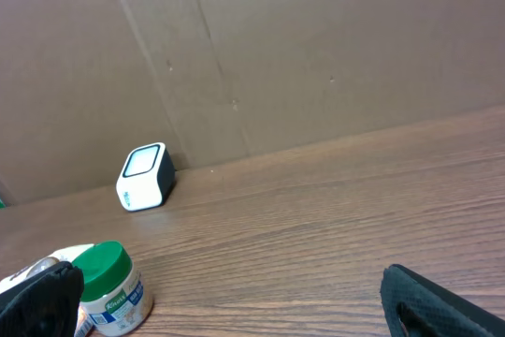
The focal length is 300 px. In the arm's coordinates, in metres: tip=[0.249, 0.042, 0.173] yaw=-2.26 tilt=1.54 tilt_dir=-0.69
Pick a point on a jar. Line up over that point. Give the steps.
Jar: pixel (116, 300)
Going straight down, the gripper lands: below the picture
Offset right in the picture ≈ -0.173 m
Offset up in the picture ≈ 0.147 m
Picture right, in the arm's axes = (cos(yaw), sin(yaw)) = (cos(-2.26), sin(-2.26)) = (-0.636, -0.772)
Picture up, in the arm's axes = (-sin(yaw), cos(yaw)) = (0.772, -0.636)
Move = offset right × picture right + offset up × picture up = -0.173 × (-0.636, -0.772) + 0.147 × (0.772, -0.636) = (0.224, 0.040) m
Target = tip + move = (0.249, 0.042) + (0.224, 0.040) = (0.473, 0.082) m
Distance to move = √(0.224² + 0.040²) = 0.228 m
Lined up before moving (within 0.02 m)? 0.228 ≥ 0.02, so no
